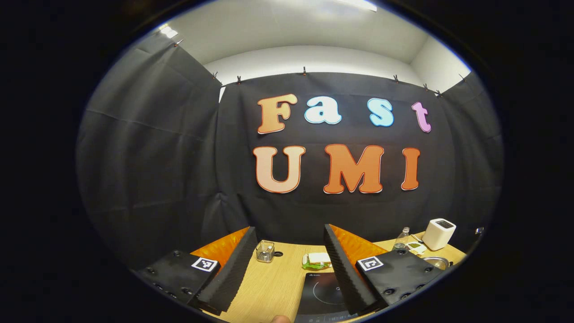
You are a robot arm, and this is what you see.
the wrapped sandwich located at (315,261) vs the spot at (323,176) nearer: the wrapped sandwich located at (315,261)
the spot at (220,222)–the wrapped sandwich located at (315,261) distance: 60.7 cm
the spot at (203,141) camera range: 78.9 cm
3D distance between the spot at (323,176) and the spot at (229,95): 103.6 cm
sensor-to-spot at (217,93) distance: 97.7 cm
